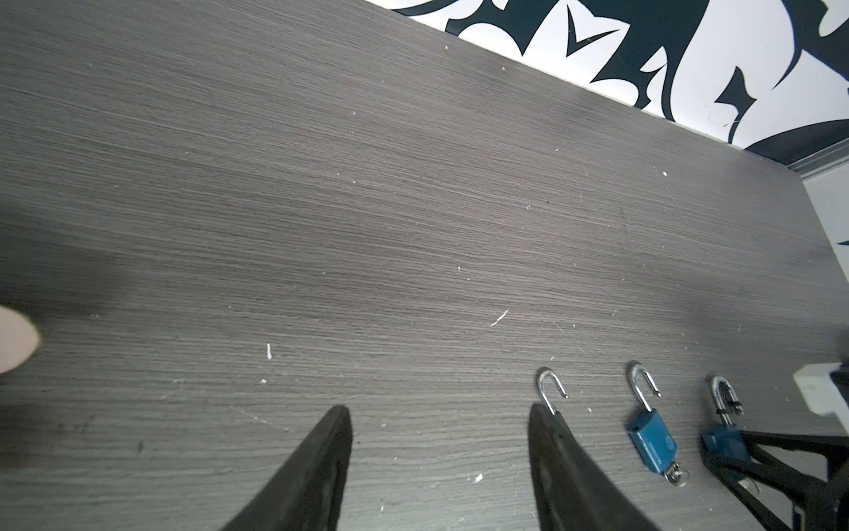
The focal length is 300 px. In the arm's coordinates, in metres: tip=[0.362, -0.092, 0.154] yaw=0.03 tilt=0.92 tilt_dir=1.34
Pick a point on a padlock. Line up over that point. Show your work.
Padlock: at (650, 434)
Going straight down, the gripper lands at: (371, 407)
Offset right in the picture ~ 0.250 m
Offset up in the picture ~ -0.026 m
Picture right, in the arm's axes = (cos(yaw), sin(yaw)) = (cos(0.03), sin(0.03)) = (1.000, 0.030)
Picture up, in the arm's axes = (-sin(yaw), cos(yaw)) = (-0.030, 1.000)
Move = offset right * picture right + offset up * picture up = 0.250 * (1.000, 0.030) + (-0.026) * (-0.030, 1.000) = (0.251, -0.018) m
Target = tip + move = (0.362, -0.092) + (0.251, -0.018) = (0.613, -0.110) m
Distance to move = sqrt(0.251**2 + (-0.018)**2) = 0.252 m
Lined up already (within 0.02 m)? 0.252 >= 0.02, so no
